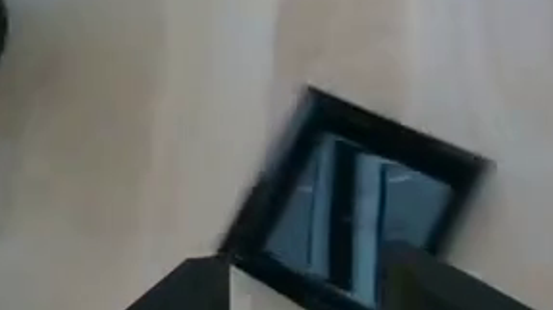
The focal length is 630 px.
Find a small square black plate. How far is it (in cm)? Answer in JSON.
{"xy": [365, 185], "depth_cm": 19.6}
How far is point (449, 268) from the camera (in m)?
0.092
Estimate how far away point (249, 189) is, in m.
0.211
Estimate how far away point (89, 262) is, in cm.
22.8
